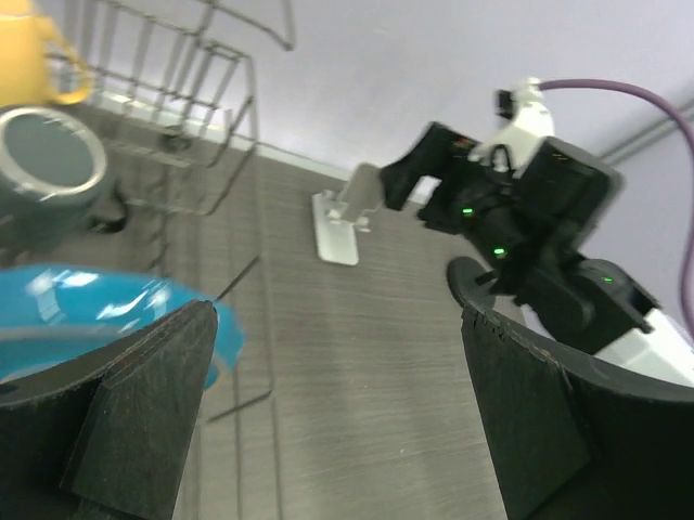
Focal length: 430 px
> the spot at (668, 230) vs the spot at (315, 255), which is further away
The spot at (668, 230) is the more distant one.
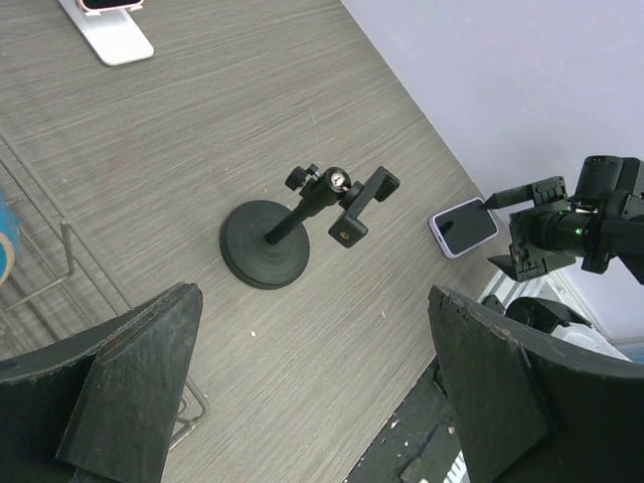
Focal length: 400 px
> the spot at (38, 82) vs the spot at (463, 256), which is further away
The spot at (463, 256) is the more distant one.
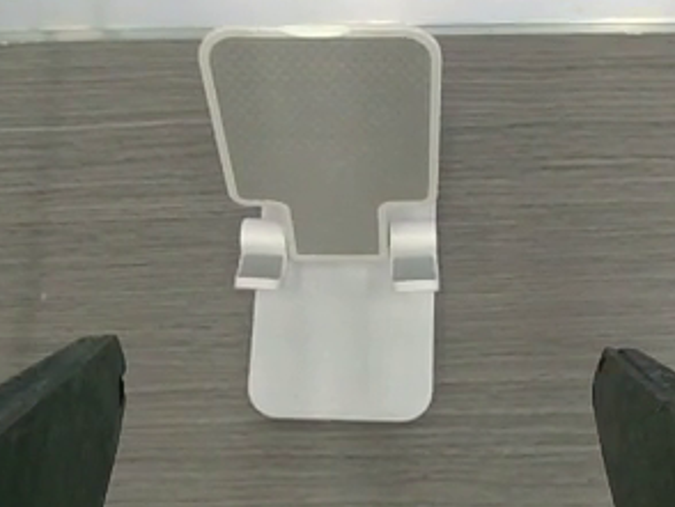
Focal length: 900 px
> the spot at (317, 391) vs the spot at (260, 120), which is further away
The spot at (317, 391) is the more distant one.
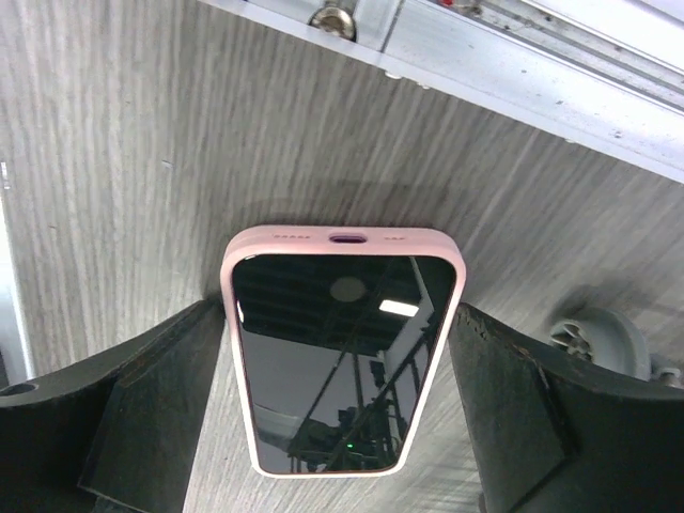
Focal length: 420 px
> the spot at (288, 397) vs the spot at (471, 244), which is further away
The spot at (288, 397) is the more distant one.
